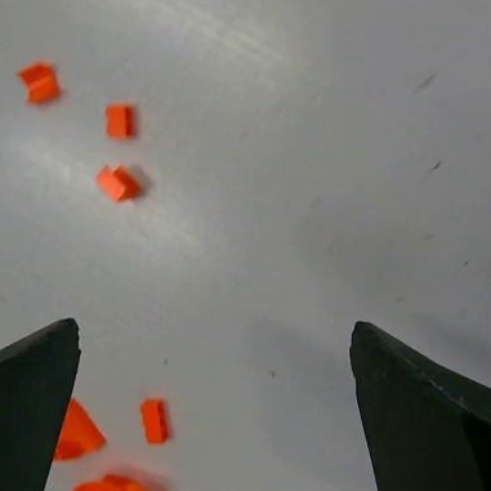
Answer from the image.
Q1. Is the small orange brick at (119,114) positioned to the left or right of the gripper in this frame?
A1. Left.

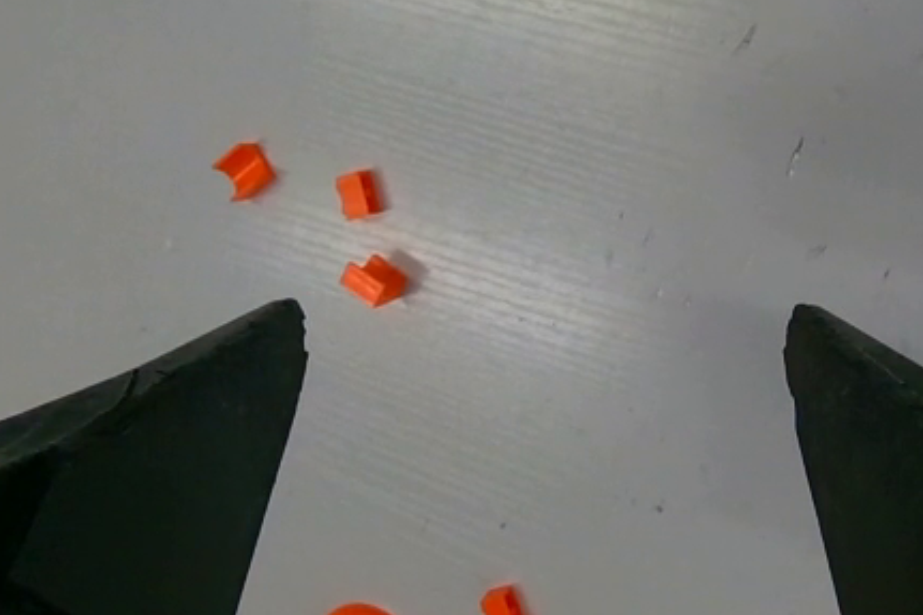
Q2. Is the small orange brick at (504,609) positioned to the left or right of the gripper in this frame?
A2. Left.

